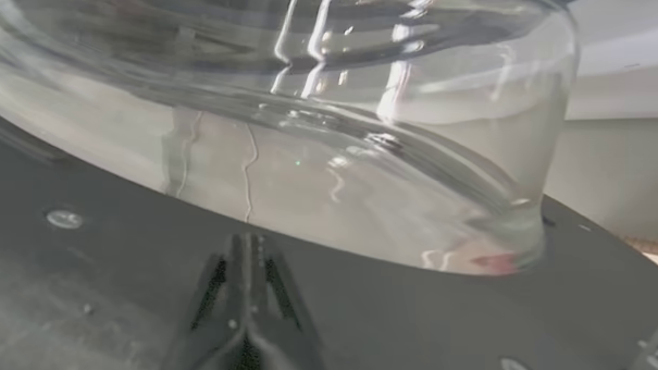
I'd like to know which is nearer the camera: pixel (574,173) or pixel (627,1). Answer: Pixel (627,1).
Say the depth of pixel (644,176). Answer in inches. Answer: 24.4 inches.
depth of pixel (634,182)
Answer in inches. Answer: 24.6 inches.
